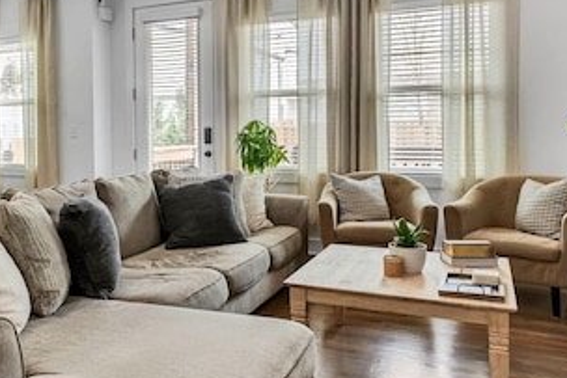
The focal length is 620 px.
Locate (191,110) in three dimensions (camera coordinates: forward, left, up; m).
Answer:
(6.08, 0.93, 0.78)

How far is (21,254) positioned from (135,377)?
833 mm

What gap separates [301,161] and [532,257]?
2.14 meters

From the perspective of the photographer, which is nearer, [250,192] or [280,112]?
[250,192]

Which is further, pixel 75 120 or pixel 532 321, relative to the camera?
pixel 75 120

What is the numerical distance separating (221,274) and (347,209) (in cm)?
190

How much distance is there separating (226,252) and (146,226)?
1.75ft

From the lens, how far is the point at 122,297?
2.68 m

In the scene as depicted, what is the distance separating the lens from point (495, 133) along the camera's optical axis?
515 centimetres

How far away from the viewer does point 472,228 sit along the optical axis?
468 cm

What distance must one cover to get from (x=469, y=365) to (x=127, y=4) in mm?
4822

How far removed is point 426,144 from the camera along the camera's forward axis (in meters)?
5.40

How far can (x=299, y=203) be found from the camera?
4.64m

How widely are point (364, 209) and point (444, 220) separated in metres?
0.58

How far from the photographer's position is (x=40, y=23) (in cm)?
624

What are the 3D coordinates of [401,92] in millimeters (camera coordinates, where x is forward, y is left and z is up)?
(5406, -961, 816)

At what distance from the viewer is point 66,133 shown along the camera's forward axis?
20.7ft

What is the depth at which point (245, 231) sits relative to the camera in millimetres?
4019

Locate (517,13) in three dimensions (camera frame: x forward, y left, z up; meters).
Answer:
(5.06, -1.75, 1.34)

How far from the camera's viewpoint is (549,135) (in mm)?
5100

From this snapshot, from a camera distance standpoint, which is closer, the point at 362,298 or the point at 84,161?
the point at 362,298

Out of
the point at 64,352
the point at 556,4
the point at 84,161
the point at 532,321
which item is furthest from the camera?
the point at 84,161

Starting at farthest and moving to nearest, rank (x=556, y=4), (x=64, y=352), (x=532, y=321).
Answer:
(x=556, y=4), (x=532, y=321), (x=64, y=352)
